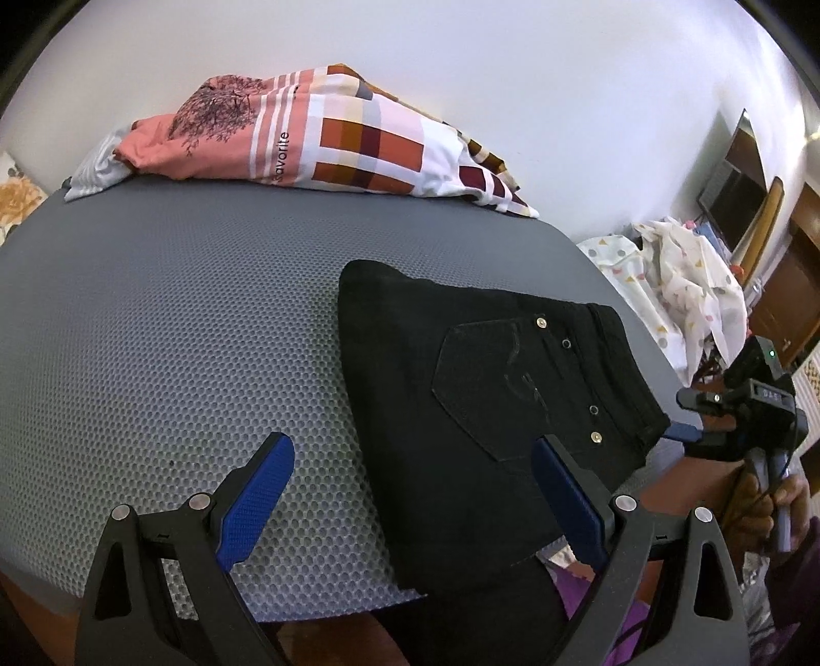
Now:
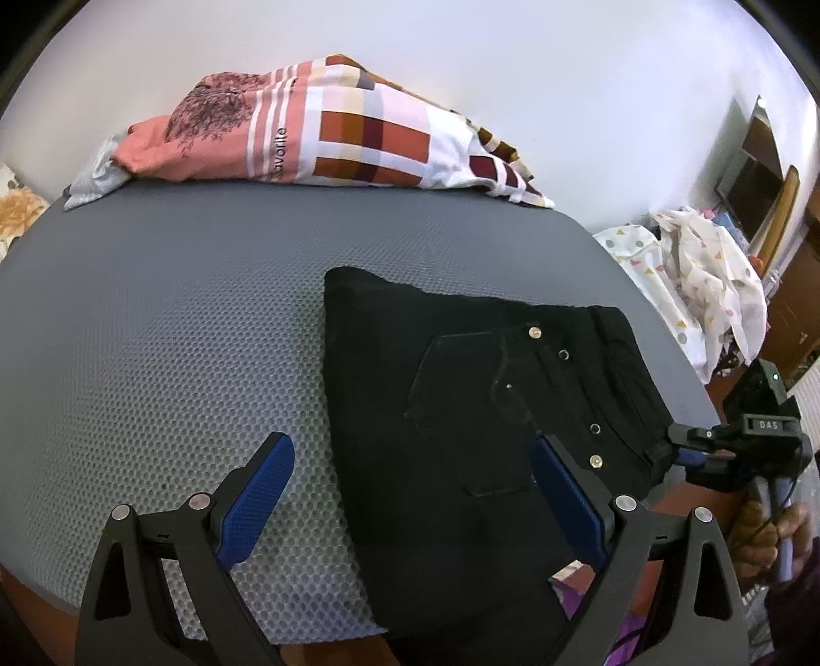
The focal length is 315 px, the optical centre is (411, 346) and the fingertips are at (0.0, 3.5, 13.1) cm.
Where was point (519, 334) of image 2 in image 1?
[528, 324]
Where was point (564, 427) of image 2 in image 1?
[567, 410]
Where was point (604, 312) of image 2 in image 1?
[600, 309]
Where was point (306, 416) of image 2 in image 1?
[317, 403]
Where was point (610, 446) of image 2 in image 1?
[606, 428]
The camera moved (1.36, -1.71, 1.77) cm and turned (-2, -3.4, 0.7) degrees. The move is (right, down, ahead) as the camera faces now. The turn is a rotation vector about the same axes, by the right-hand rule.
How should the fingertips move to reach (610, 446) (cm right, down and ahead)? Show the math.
Same point in image 1: (606, 428)
Lens distortion: too large to triangulate
Depth by eye ≈ 20.5 cm
Right of the camera ≈ 15.9 cm
Down from the camera ≈ 8.0 cm
From the fingertips = (right, down, depth) - fingertips = (15.9, 8.0, 20.5) - (0.0, 3.5, 13.1) = (15.9, 4.5, 7.4) cm
Between the fingers? no
